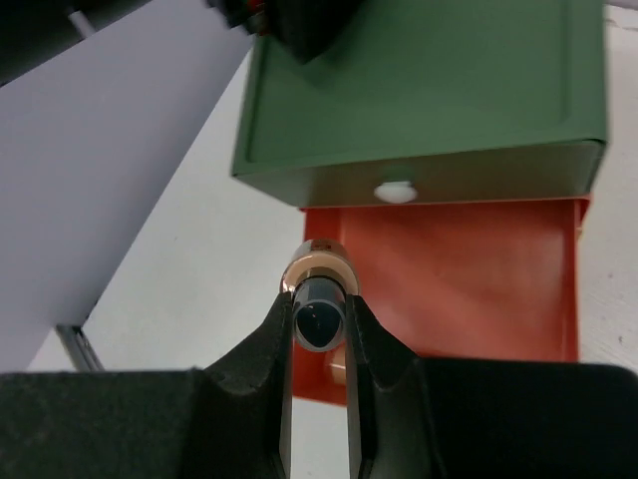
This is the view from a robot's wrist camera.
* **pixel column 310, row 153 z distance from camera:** 20.3 centimetres
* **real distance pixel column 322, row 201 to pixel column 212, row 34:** 47.1 centimetres
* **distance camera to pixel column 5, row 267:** 55.7 centimetres
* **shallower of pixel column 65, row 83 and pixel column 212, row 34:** Pixel column 65, row 83
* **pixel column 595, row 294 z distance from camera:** 31.0 centimetres
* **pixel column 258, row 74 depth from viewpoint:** 23.3 centimetres
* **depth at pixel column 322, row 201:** 24.9 centimetres
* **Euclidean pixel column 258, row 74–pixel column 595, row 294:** 30.3 centimetres
